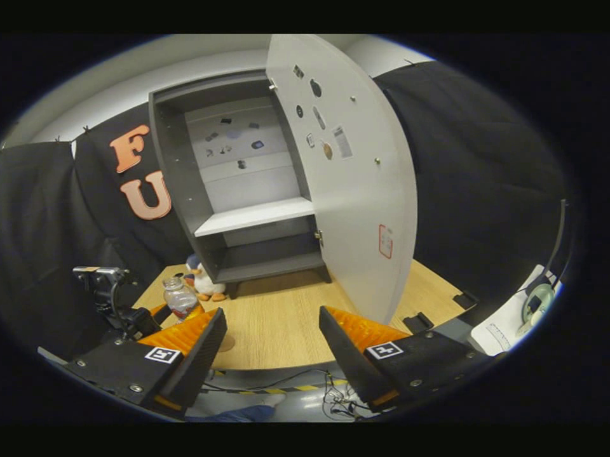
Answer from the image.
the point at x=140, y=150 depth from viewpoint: 633 mm.
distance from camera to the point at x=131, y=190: 699 mm.
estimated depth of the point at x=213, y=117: 642 mm.
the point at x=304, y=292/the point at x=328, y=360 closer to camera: The point at x=328, y=360.
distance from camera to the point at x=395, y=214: 201 mm.
